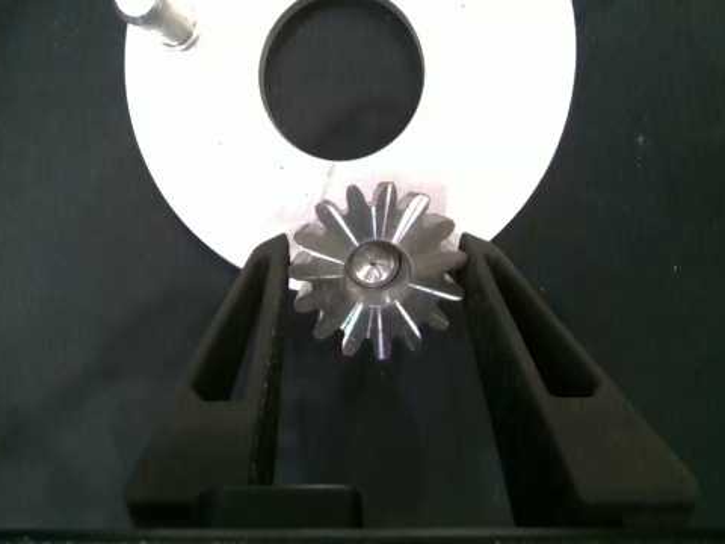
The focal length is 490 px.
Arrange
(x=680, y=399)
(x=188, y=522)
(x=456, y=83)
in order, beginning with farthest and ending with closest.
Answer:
(x=680, y=399) → (x=456, y=83) → (x=188, y=522)

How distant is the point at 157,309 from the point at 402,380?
3.67 inches

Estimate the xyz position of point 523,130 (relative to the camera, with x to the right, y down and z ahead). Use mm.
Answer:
(49, -44, 155)

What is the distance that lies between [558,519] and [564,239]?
4.41 inches

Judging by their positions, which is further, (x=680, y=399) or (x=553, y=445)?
(x=680, y=399)

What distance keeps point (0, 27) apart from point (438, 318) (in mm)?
177

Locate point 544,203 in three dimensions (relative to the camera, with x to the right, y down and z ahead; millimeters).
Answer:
(59, -22, 164)

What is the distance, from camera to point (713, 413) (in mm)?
175

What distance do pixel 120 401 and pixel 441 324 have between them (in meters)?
0.136

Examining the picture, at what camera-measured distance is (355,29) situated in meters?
0.157

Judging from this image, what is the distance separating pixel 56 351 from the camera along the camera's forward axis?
7.11 inches

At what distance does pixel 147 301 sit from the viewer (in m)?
0.176

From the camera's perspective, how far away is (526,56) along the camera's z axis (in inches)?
5.94

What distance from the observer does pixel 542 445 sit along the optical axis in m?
0.075

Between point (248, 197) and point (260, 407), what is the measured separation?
10.1 centimetres

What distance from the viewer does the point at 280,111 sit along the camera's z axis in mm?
162

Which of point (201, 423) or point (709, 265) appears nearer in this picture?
point (201, 423)

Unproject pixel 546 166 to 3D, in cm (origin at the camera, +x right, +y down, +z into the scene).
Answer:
(5.7, -3.3, 15.7)

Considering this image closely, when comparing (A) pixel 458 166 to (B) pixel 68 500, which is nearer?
(A) pixel 458 166

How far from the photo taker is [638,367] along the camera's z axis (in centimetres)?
17.3

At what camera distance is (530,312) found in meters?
0.097

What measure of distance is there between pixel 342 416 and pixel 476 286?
9.4 centimetres

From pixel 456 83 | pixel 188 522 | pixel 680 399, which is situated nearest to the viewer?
pixel 188 522
